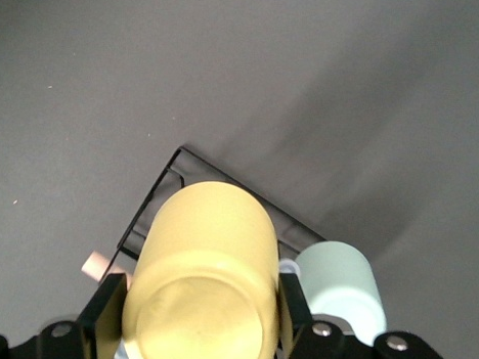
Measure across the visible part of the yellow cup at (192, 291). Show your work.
True size ≈ 5.3 cm
Edge pixels: (128, 291), (277, 291)
Size in the image = 277 - 128 = 149 px
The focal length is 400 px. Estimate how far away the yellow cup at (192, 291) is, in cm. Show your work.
Depth = focal length × true size / size in the image = 400 × 5.3 / 149 = 14.2 cm
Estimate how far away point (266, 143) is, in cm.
41.4
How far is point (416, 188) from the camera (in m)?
0.425
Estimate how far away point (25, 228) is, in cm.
42.7
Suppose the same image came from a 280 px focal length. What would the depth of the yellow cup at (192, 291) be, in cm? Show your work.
Depth = focal length × true size / size in the image = 280 × 5.3 / 149 = 10.0 cm
